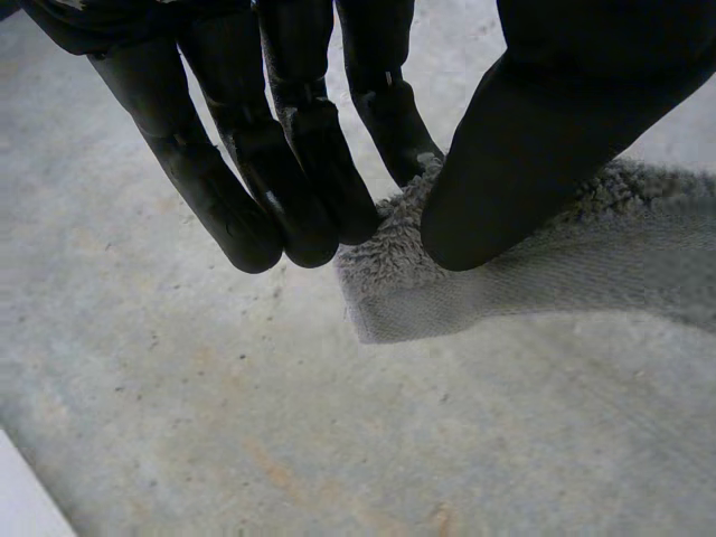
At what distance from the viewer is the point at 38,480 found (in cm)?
53.5

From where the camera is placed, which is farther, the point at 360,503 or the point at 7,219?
the point at 7,219

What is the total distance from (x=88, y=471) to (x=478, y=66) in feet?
2.85

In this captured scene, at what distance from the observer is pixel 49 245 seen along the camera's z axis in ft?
2.27

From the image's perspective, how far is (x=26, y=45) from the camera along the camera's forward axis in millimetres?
906

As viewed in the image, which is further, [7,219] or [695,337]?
[7,219]

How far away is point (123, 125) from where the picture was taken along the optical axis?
787mm

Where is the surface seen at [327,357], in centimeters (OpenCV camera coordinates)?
(-4.1, 10.9, 56.3)

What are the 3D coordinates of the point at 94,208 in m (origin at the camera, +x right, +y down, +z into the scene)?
(-0.432, -0.104, 0.713)

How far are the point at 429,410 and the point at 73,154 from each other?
73.7 centimetres

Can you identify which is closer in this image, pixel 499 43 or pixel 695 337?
pixel 695 337

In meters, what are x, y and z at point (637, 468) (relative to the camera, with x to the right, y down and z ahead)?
(0.309, 0.218, 0.483)

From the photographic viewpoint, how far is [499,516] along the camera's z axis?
0.48 metres

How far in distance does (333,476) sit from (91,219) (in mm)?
552

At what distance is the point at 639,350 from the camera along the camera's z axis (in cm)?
53.1

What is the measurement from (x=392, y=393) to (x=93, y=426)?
385 mm

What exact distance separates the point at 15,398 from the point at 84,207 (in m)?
0.31

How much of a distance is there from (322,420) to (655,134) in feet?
2.05

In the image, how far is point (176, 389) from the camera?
567 millimetres

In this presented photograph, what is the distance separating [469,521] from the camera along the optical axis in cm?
47.7

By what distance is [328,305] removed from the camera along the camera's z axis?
594 mm
